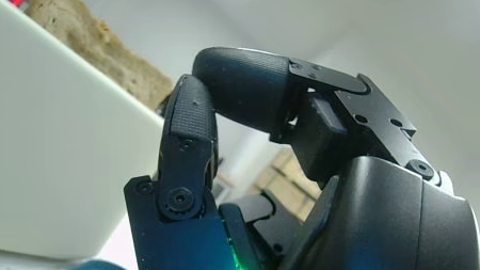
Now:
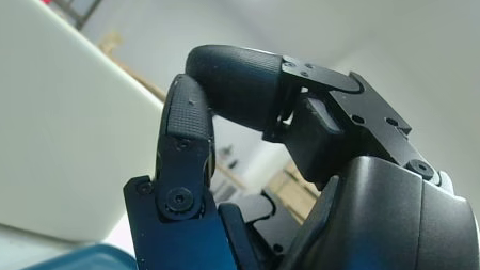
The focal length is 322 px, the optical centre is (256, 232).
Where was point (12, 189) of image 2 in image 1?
out of view
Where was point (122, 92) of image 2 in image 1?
[111, 103]
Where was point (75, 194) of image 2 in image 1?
[65, 212]
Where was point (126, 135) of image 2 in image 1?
[117, 147]
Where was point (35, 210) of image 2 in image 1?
[24, 231]
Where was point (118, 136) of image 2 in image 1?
[109, 148]
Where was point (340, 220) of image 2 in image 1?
on the gripper
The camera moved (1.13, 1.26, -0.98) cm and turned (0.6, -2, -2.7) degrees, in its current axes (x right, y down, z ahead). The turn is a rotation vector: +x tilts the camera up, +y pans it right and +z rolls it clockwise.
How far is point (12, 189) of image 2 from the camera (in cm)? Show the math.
Match in image 1: out of view, so can't triangulate
Estimated depth ~ 25.7 cm
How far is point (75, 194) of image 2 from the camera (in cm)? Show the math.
Match in image 1: (65, 212)
Lens distortion: small
With the camera's turn undone = (65, 212) rotated by (-0.6, 2, 2.7) degrees = (81, 207)
Parallax in y = 207 - 194 = 13 px
Pixels from centre = 207 - 232 = -25 px
Depth = (focal length * move down - pixels from centre * move ahead) / parallax = (322 * 1.26 - (-25) * (-0.98)) / 13 = (405.72 - 24.5) / 13 = 381.22 / 13 = 29.3 cm
